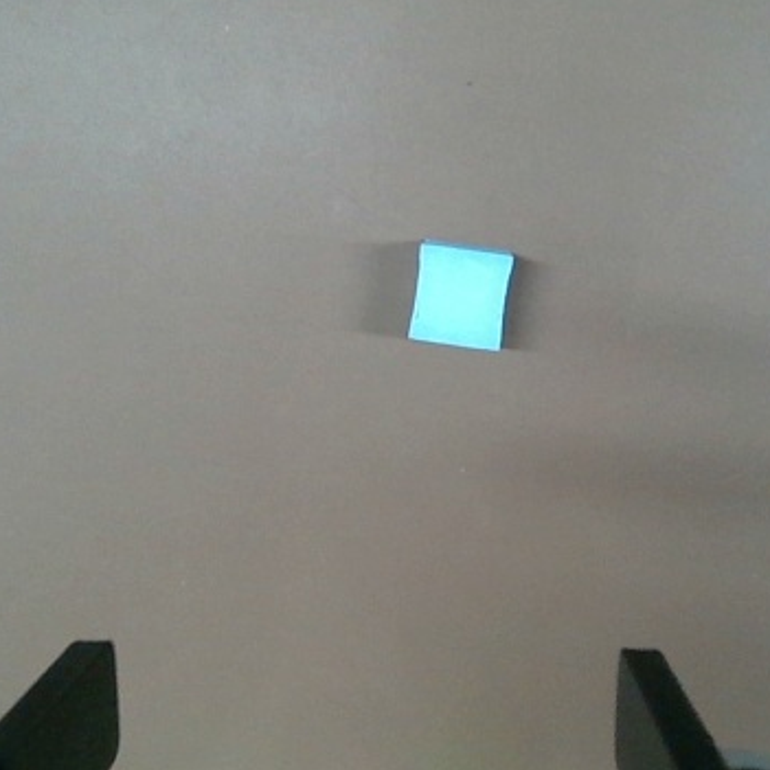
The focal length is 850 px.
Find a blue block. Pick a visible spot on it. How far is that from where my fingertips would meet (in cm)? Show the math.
Where the fingertips would meet: pixel (368, 697), depth ≈ 16.4 cm
Blue block: pixel (461, 290), depth ≈ 58.2 cm
Ahead = object depth − fingertip depth = 58.2 − 16.4 = 41.8 cm
Right of the fingertips ≈ 3.8 cm
Down from the fingertips ≈ -12.0 cm
Straight-line distance = √(ahead² + right² + down²) = √(41.8² + 3.8² + (-12.0)²) = 43.7 cm
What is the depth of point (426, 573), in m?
0.643
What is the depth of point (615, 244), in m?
0.592
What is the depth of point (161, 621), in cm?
65.8
